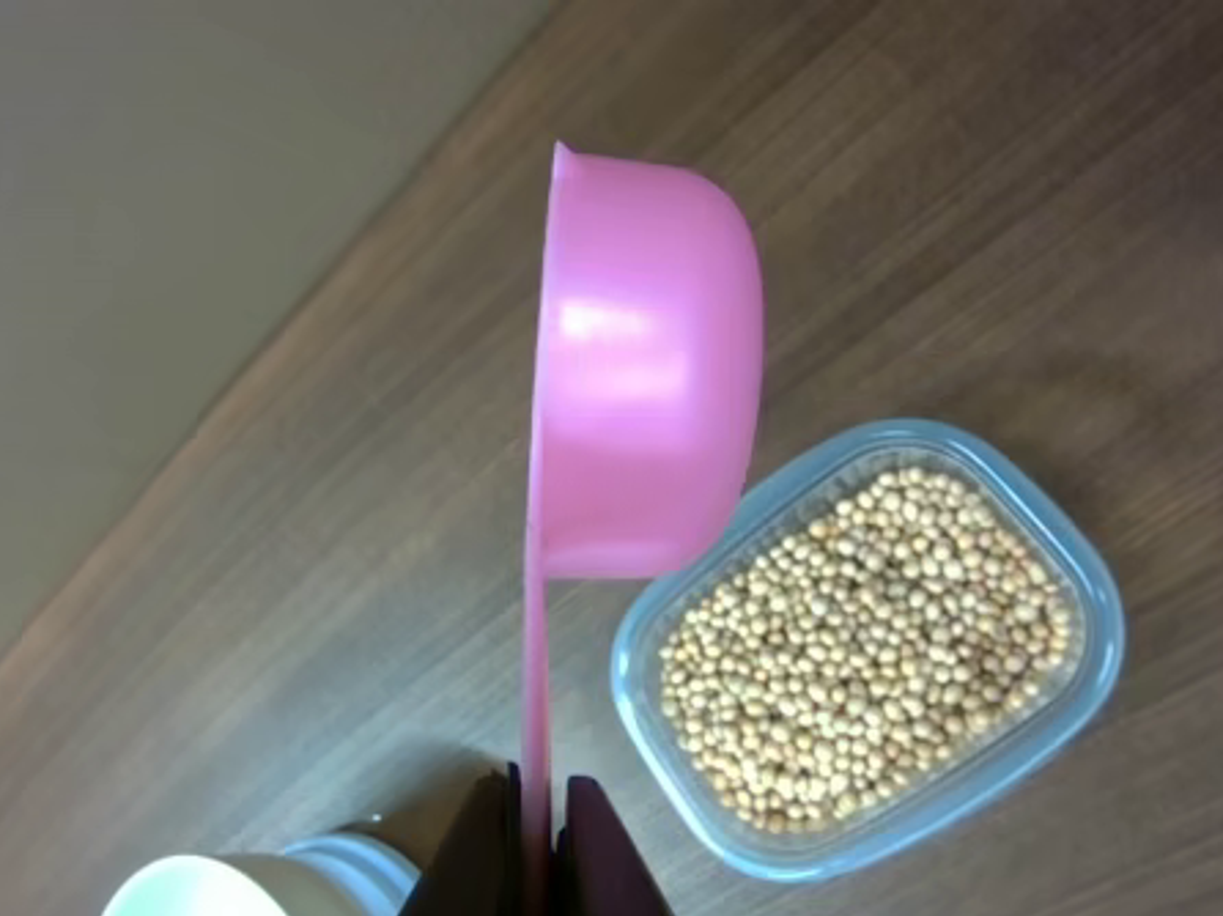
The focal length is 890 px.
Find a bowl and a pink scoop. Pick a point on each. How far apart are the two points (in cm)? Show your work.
Bowl: pixel (898, 442), depth ≈ 29.4 cm
Pink scoop: pixel (648, 324), depth ≈ 11.8 cm
Difference across the image ≈ 10.5 cm
Depth difference = 29.4 - 11.8 = 17.6 cm
Straight-line distance = √(difference across the image² + depth difference²) = √(10.5² + 17.6²) = 20.5 cm
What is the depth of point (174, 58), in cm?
37.7
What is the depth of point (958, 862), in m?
0.34
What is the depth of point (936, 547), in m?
0.31
